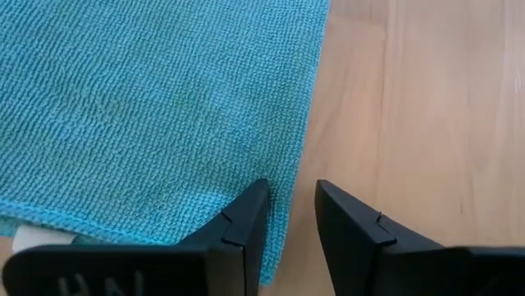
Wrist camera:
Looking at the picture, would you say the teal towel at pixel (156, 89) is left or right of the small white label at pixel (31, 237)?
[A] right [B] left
[A]
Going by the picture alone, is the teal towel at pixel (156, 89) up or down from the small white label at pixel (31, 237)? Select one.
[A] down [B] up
[B]
